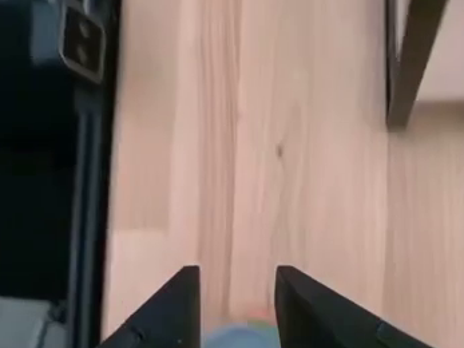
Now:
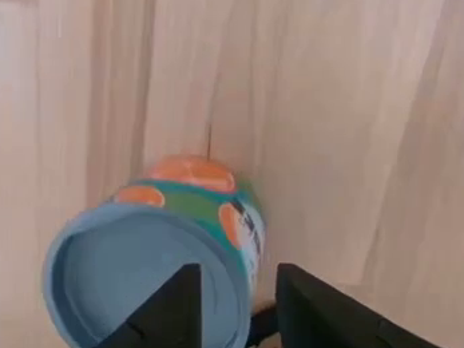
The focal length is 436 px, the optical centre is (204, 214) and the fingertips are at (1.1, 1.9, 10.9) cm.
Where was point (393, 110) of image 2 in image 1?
[375, 267]
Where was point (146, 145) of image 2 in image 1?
[231, 297]
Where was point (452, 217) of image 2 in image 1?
[428, 332]
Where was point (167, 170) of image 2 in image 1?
[245, 311]
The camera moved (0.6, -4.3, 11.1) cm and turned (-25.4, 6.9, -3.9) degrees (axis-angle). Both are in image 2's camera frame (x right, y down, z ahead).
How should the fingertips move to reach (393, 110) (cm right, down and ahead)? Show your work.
In image 1: (375, 267)
Lens distortion: small
Corrected for the turn = (375, 267) rotated by (25.4, -6.9, 3.9) degrees = (324, 80)
Shift in x = 324 - 393 = -69 px
Pixels from centre = 324 - 204 = 120 px
Depth = (focal length * move right - pixels from centre * move ahead) / shift = (436 * 0.6 - 120 * 11.1) / (-69) = (261.6 - 1332) / (-69) = -1070.4 / (-69) = 15.5 cm
Right of the camera = (x - centre x) * depth / focal length = (393 - 204) * 15.5 / 436 = 6.7 cm
Down from the camera = (y - centre y) * depth / focal length = (110 - 214) * 15.5 / 436 = -3.7 cm
From the fingertips = (right, down, depth) - fingertips = (6.7, -3.7, 15.5) - (1.1, 1.9, 10.9) = (5.6, -5.6, 4.6) cm
Would the fingertips close on that exact spot? no
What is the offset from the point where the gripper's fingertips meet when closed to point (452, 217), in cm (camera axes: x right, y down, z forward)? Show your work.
In image 1: (428, 332)
Lens distortion: small
Corrected for the turn = (428, 332) rotated by (25.4, -6.9, 3.9) degrees = (359, 146)
Shift in x = 359 - 452 = -93 px
Pixels from centre = 359 - 204 = 155 px
Depth = (focal length * move right - pixels from centre * move ahead) / shift = (436 * 0.6 - 155 * 11.1) / (-93) = (261.6 - 1720.5) / (-93) = -1458.9 / (-93) = 15.7 cm
Right of the camera = (x - centre x) * depth / focal length = (452 - 204) * 15.7 / 436 = 8.9 cm
Down from the camera = (y - centre y) * depth / focal length = (217 - 214) * 15.7 / 436 = 0.1 cm
From the fingertips = (right, down, depth) - fingertips = (8.9, 0.1, 15.7) - (1.1, 1.9, 10.9) = (7.8, -1.8, 4.8) cm
Would the fingertips close on that exact spot? no
